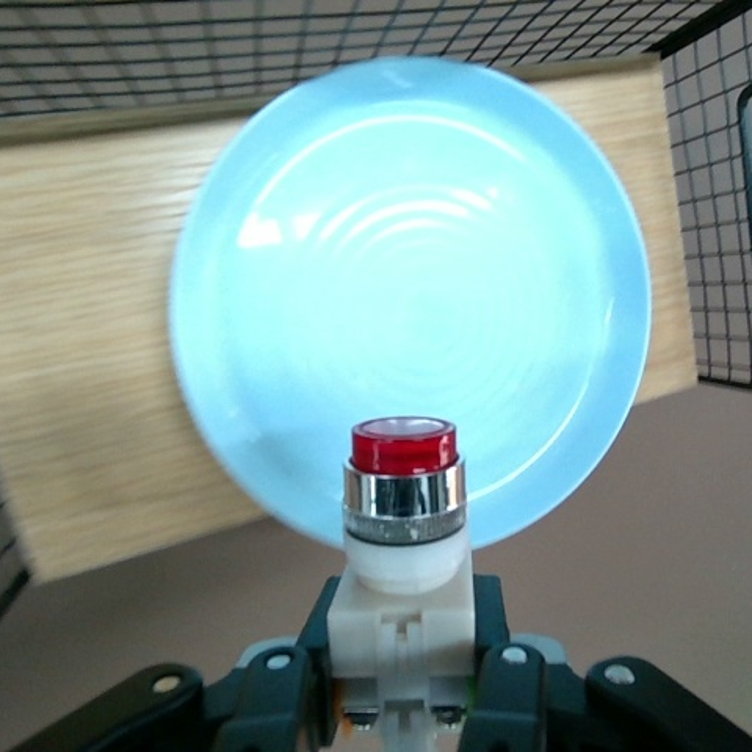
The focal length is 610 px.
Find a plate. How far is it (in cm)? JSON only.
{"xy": [409, 242], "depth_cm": 24.3}
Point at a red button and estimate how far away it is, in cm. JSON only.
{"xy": [389, 445], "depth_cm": 12.5}
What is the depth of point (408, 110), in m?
0.231
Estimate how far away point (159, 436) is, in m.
0.226
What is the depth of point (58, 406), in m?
0.213
